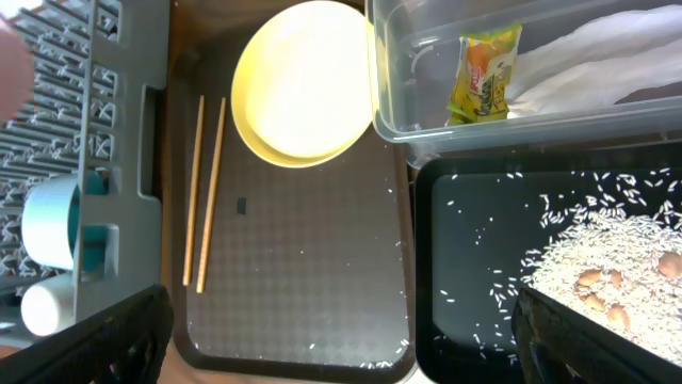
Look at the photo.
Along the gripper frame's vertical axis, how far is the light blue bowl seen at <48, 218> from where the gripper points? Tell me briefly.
You'd move 10.2cm down.
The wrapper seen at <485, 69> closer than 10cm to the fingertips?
nope
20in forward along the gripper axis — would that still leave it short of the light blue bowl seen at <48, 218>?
nope
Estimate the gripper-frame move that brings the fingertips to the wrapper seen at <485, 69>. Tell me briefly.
It's 11.8cm right, 4.4cm up and 22.3cm forward.
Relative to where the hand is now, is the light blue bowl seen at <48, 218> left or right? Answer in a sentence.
The light blue bowl seen at <48, 218> lies to the gripper's left.
